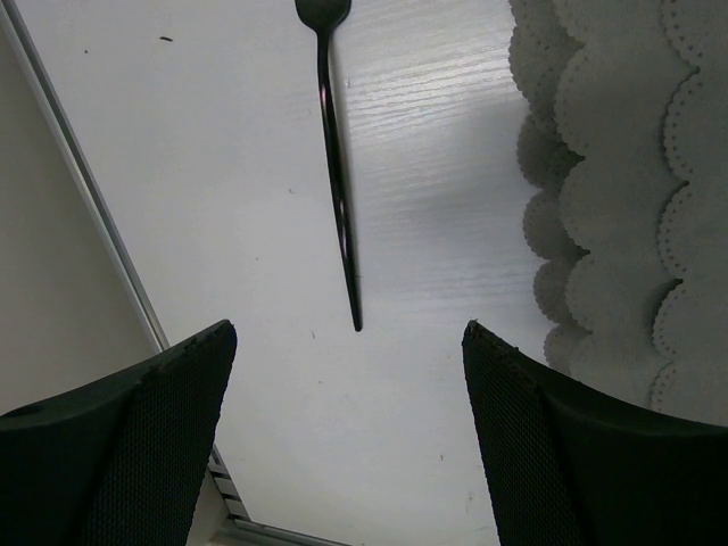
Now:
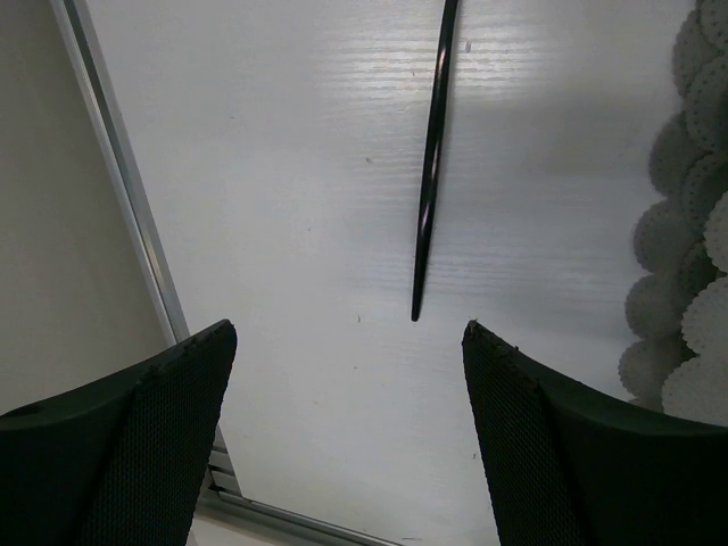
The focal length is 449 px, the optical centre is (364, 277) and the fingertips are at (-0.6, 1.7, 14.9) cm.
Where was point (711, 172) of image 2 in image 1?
[568, 161]
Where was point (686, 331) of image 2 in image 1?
[573, 310]
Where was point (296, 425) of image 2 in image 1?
[281, 445]
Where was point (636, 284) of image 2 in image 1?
[538, 273]
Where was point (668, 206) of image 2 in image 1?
[544, 196]
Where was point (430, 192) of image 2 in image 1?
[342, 214]
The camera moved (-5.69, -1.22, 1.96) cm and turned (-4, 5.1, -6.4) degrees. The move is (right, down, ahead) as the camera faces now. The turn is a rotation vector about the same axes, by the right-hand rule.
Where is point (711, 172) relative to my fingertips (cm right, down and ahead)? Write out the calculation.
In image 1: (568, 161)
Lens distortion: small
Without the rotation = (568, 161) rotated by (4, -5.1, 6.4) degrees = (538, 153)
Parallax in x = 538 - 711 = -173 px
Pixels from centre = 538 - 364 = 174 px
Depth = (focal length × move right - pixels from centre × move ahead) / parallax = (449 × (-5.69) - 174 × 1.96) / (-173) = (-2554.81 - 341.04) / (-173) = -2895.85 / (-173) = 16.7 cm
Right of the camera ≈ 13.1 cm
Down from the camera ≈ -4.0 cm
From the fingertips = (right, down, depth) - fingertips = (13.1, -4.0, 16.7) - (-0.6, 1.7, 14.9) = (13.7, -5.7, 1.8) cm
Between the fingers? no
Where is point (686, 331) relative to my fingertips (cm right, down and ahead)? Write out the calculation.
In image 1: (573, 310)
Lens distortion: small
Without the rotation = (573, 310) rotated by (4, -5.1, 6.4) degrees = (522, 298)
Parallax in x = 522 - 686 = -164 px
Pixels from centre = 522 - 364 = 158 px
Depth = (focal length × move right - pixels from centre × move ahead) / parallax = (449 × (-5.69) - 158 × 1.96) / (-164) = (-2554.81 - 309.68) / (-164) = -2864.49 / (-164) = 17.5 cm
Right of the camera ≈ 12.8 cm
Down from the camera ≈ 2.1 cm
From the fingertips = (right, down, depth) - fingertips = (12.8, 2.1, 17.5) - (-0.6, 1.7, 14.9) = (13.4, 0.4, 2.6) cm
Between the fingers? no
